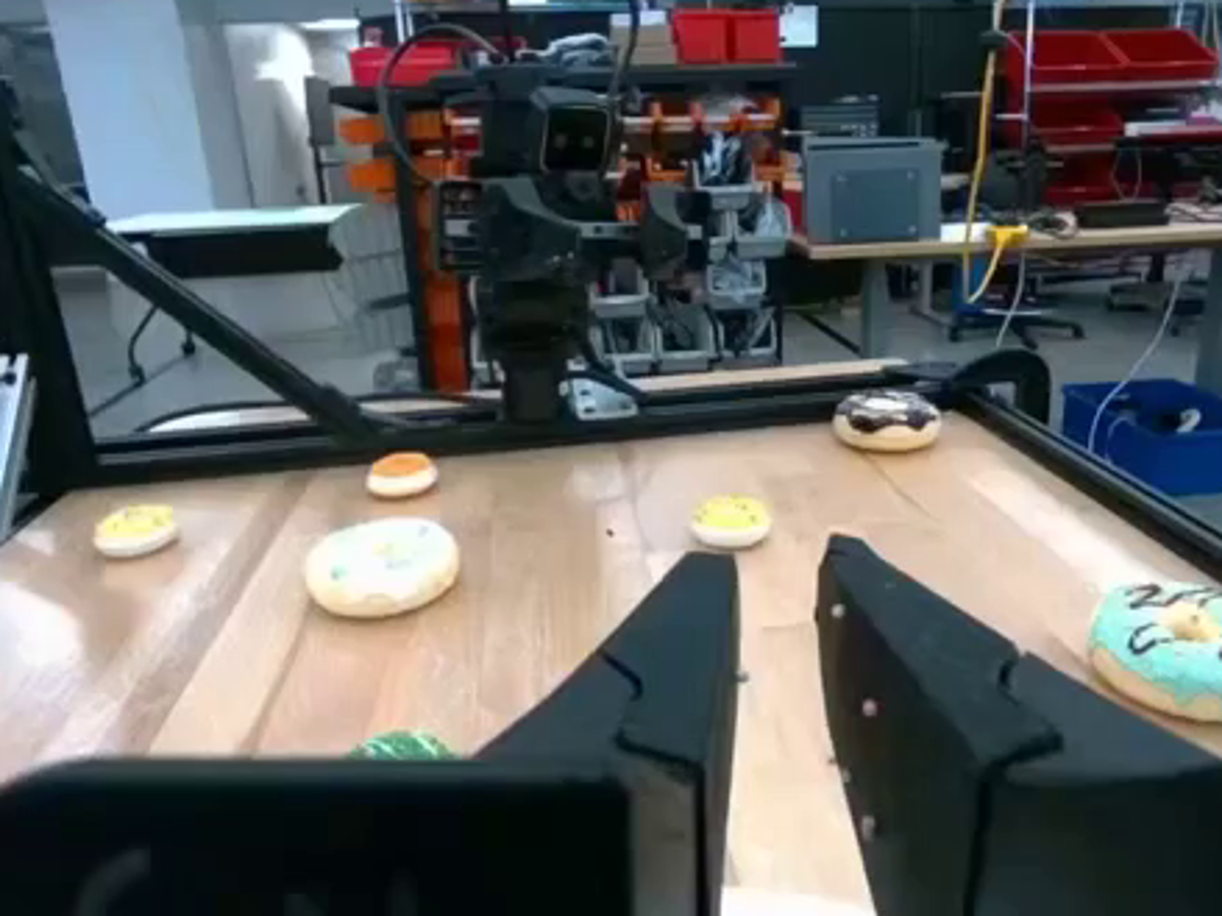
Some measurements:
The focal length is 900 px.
Q1. With the gripper opened to 5 inches, will the white-iced donut located at (385, 563) fit between the fingers? Answer in JSON.
A1. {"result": true}

